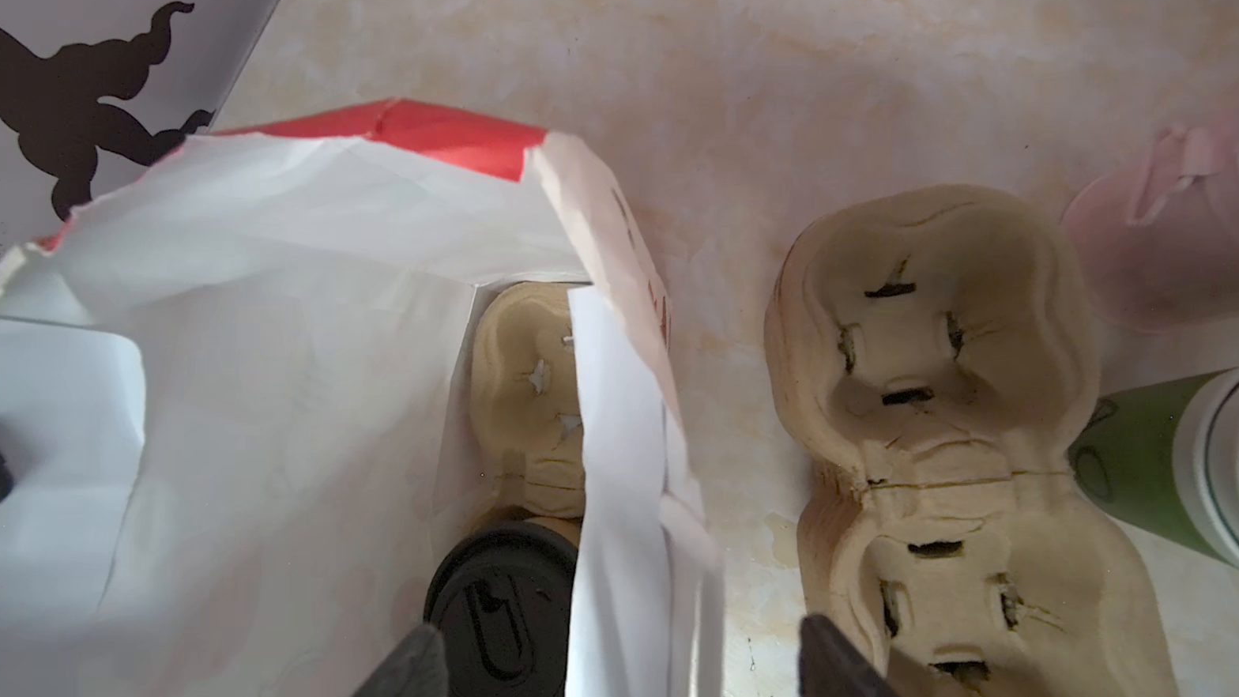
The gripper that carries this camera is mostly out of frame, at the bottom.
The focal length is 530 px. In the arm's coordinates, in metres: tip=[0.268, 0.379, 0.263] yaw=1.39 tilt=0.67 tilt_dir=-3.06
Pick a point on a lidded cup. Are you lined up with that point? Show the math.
Lidded cup: pixel (499, 624)
Spot straight below the gripper: (704, 510)
Error right in the picture ≈ -0.087 m
Error up in the picture ≈ -0.039 m
Picture right, in the arm's axes = (cos(yaw), sin(yaw)) = (cos(1.39), sin(1.39)) = (0.180, 0.984)
Picture up, in the arm's axes = (-sin(yaw), cos(yaw)) = (-0.984, 0.180)
Move = error right × picture right + error up × picture up = -0.087 × (0.180, 0.984) + (-0.039) × (-0.984, 0.180) = (0.023, -0.093) m
Target = tip + move = (0.268, 0.379) + (0.023, -0.093) = (0.291, 0.286) m
Length of the move = √(0.023² + (-0.093)²) = 0.096 m
Lined up (within 0.02 m)? 0.096 ≥ 0.02, so no
